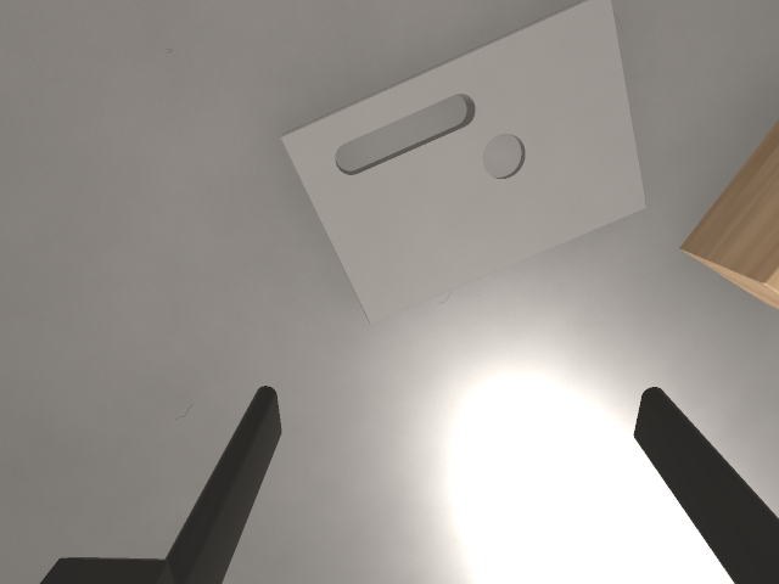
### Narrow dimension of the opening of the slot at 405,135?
9 mm

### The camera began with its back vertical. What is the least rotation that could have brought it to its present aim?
67°

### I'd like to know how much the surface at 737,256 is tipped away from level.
90°

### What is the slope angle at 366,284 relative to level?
0°

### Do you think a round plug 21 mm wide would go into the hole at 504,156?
no

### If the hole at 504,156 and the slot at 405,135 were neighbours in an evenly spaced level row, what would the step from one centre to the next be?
31 mm

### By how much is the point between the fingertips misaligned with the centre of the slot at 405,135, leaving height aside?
58 mm

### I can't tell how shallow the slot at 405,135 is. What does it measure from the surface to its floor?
9 mm

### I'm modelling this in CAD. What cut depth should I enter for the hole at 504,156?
3 mm

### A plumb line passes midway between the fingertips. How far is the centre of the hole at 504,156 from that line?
58 mm

